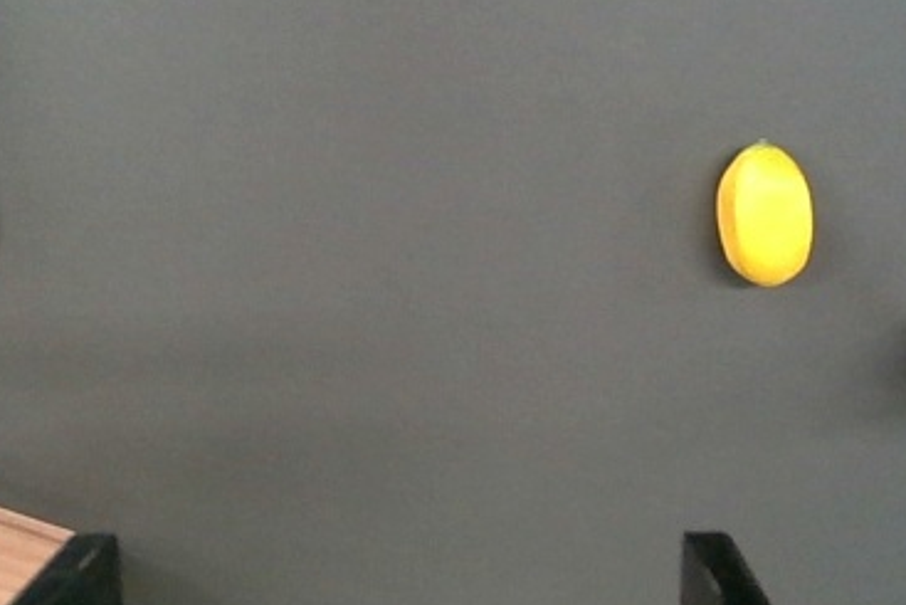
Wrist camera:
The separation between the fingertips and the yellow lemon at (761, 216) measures 43.1 cm.
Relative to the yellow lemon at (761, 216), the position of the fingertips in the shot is lower.
